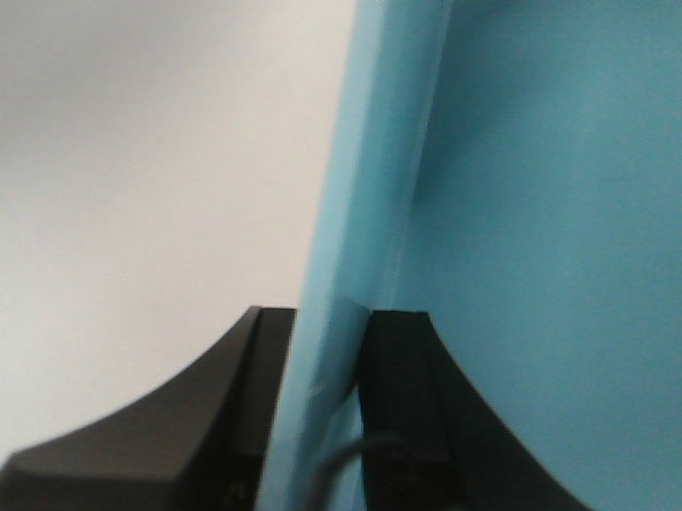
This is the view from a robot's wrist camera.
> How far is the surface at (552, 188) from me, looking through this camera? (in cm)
18.3 cm
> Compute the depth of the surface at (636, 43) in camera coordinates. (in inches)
7.0 in
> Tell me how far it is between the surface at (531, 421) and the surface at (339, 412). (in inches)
4.0 in
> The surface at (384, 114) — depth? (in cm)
13.6 cm
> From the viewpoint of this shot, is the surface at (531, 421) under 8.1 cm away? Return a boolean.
False
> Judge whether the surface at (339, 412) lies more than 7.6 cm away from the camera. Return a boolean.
True
